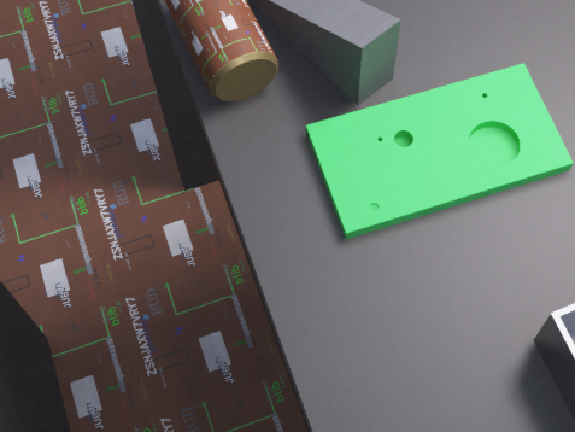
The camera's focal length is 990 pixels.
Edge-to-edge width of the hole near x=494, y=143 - 5 cm
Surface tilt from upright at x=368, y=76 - 0 deg
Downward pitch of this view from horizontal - 66 deg
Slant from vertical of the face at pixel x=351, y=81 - 0 deg
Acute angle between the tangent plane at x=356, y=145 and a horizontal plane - 0 deg
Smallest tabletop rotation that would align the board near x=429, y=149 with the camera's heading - 76 deg
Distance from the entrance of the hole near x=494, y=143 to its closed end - 1 cm
